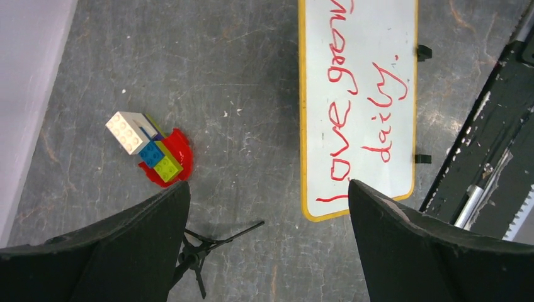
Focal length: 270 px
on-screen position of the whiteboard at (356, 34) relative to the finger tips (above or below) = above
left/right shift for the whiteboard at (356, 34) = right by 4 in
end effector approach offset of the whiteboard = 9 in
